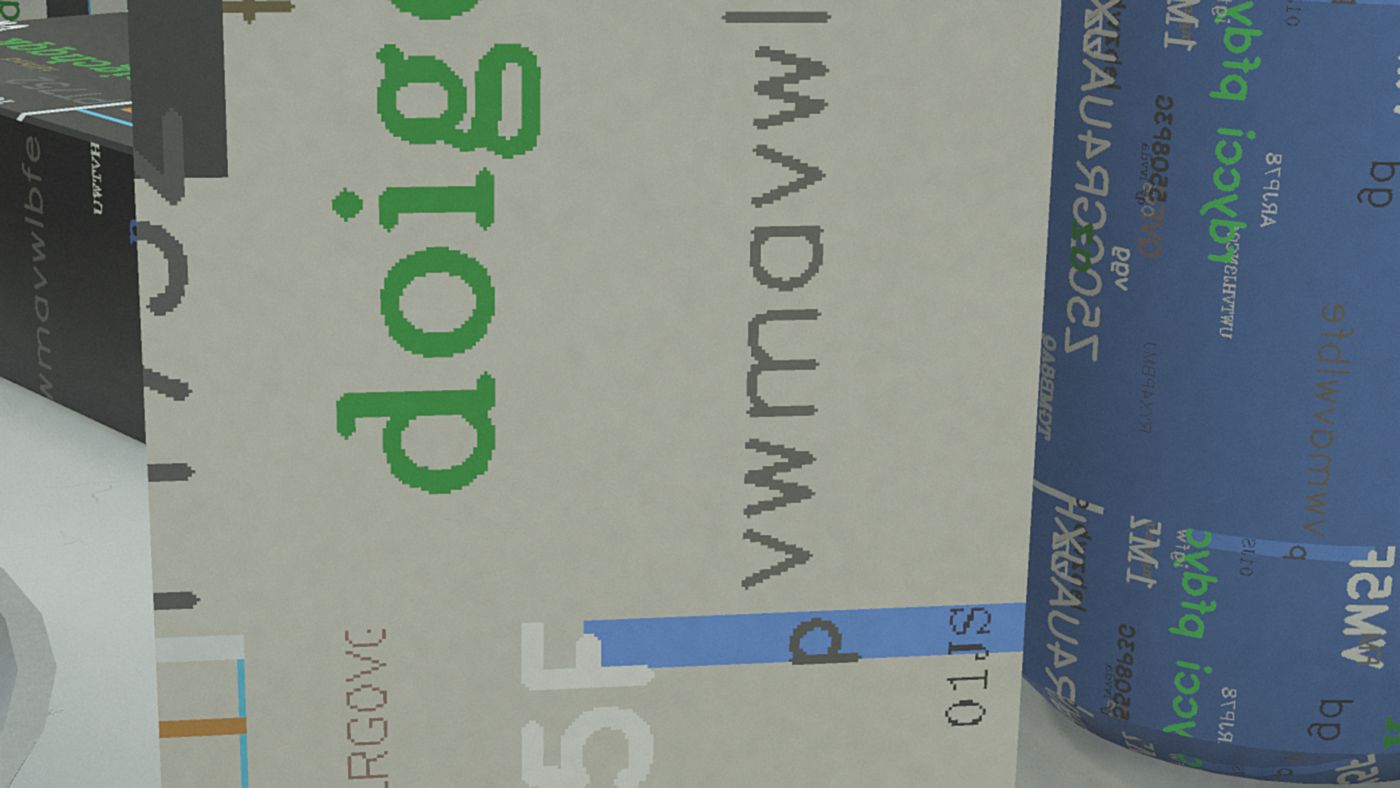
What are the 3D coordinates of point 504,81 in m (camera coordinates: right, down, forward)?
(-0.014, -0.022, 0.176)

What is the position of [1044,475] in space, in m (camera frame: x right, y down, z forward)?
(0.035, 0.008, 0.254)

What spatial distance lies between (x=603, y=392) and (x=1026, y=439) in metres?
0.032

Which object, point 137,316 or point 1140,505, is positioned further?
point 137,316

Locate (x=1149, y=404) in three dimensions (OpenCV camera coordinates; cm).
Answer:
(4.3, 0.1, 24.1)

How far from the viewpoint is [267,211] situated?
0.575 feet

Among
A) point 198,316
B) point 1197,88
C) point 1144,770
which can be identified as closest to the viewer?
point 198,316

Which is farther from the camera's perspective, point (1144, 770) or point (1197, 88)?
point (1144, 770)

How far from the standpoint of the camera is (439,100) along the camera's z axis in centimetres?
17.5

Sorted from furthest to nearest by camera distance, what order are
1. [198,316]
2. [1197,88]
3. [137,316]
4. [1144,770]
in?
[137,316] → [1144,770] → [1197,88] → [198,316]

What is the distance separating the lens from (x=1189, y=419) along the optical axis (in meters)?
0.239

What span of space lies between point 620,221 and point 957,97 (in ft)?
0.085

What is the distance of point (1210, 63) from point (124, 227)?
0.169 meters

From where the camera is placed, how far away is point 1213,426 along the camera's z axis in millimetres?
238

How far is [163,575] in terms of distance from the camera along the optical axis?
0.181 m

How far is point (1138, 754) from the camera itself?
25.7 cm

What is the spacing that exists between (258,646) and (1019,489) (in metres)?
0.058

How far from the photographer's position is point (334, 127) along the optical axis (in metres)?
0.175

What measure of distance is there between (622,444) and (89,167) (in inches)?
7.28

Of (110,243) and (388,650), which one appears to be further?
(110,243)

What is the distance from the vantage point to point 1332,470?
236 millimetres

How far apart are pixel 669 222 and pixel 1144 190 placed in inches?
2.83

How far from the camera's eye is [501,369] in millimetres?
181
